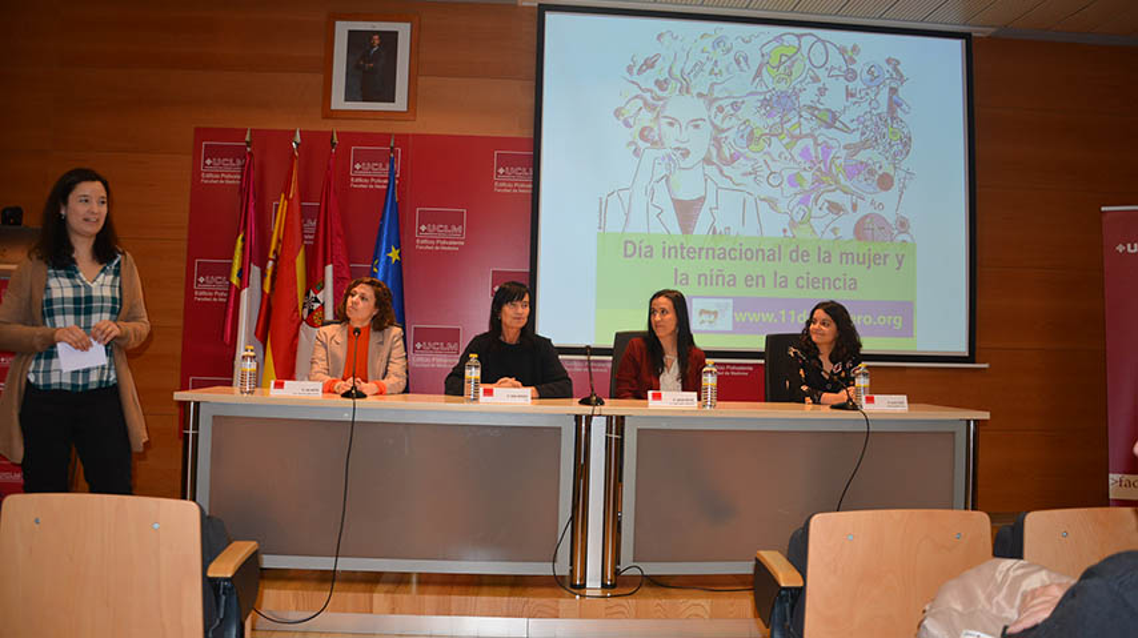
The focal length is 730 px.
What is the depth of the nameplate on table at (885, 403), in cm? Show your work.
Edge pixels: (863, 403), (908, 403)
Actual size: about 18.6 cm
Size in the image = 908 - 863 = 45 px
Depth = focal length * actual size / size in the image = 730 * 18.6 / 45 = 301.7 cm
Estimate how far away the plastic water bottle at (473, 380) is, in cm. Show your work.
Edge pixels: (473, 353), (471, 401)
Actual size: about 19.0 cm
Size in the image = sqrt((473 - 471)^2 + (401 - 353)^2) = 48 px
Depth = focal length * actual size / size in the image = 730 * 19.0 / 48 = 289.0 cm
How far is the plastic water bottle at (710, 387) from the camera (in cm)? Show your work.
Edge pixels: (709, 360), (708, 408)
Actual size: about 19.5 cm
Size in the image = sqrt((709 - 708)^2 + (408 - 360)^2) = 48 px
Depth = focal length * actual size / size in the image = 730 * 19.5 / 48 = 296.6 cm
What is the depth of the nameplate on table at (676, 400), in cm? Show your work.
Edge pixels: (647, 398), (698, 400)
Actual size: about 20.2 cm
Size in the image = sqrt((698 - 647)^2 + (400 - 398)^2) = 51 px
Depth = focal length * actual size / size in the image = 730 * 20.2 / 51 = 289.1 cm
